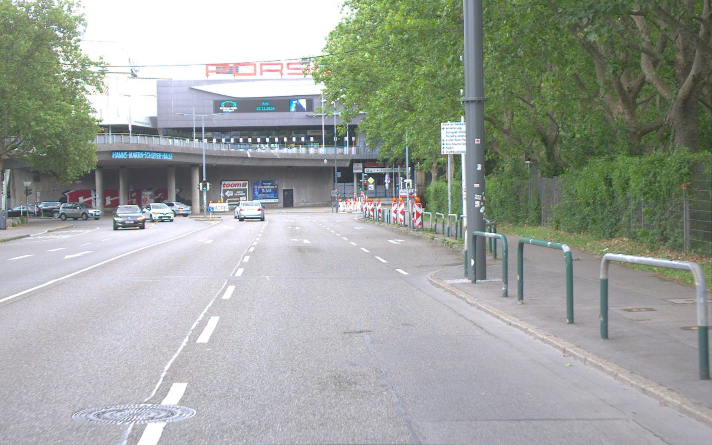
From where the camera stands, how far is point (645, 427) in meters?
8.67

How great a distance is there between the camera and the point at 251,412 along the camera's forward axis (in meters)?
9.15

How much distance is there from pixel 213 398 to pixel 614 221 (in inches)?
1094

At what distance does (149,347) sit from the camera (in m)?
13.2

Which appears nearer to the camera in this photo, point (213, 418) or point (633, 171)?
point (213, 418)

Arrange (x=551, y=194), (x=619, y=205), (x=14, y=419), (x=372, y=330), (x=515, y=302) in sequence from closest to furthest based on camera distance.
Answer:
(x=14, y=419)
(x=372, y=330)
(x=515, y=302)
(x=619, y=205)
(x=551, y=194)

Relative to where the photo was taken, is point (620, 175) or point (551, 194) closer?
point (620, 175)

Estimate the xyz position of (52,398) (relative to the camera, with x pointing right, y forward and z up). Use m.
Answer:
(-2.33, 9.85, -1.39)

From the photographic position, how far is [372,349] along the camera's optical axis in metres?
13.1

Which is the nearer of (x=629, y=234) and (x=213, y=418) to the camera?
(x=213, y=418)

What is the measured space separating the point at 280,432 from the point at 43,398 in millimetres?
2400

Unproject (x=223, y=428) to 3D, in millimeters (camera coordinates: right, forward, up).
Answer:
(-875, 8551, -1407)

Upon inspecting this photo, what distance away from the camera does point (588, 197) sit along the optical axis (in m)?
42.7

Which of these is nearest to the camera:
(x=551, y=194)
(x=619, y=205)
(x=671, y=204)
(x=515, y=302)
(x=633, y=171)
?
(x=515, y=302)

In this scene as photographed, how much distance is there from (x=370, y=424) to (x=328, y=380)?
83.6 inches

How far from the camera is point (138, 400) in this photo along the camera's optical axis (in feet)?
31.8

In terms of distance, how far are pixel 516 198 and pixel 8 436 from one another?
50.5 metres

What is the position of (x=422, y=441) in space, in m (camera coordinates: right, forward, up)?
(0.44, 8.17, -1.42)

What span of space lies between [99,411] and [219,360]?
9.96 ft

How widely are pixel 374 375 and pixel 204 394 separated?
5.88 feet

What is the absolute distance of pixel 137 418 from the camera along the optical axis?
351 inches

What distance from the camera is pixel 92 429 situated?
847 centimetres

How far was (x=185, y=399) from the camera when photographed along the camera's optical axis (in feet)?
32.1
